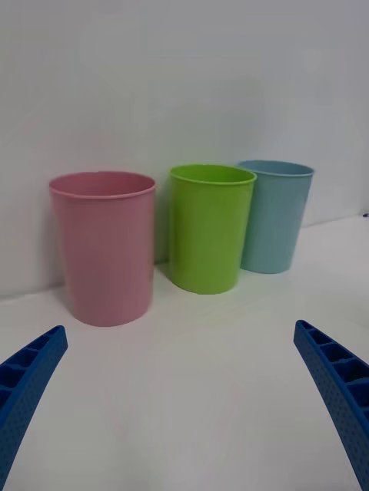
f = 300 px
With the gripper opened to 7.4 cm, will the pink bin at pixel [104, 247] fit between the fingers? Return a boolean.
False
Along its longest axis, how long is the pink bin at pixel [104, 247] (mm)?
268 mm.
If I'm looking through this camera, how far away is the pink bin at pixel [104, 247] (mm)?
436 mm.
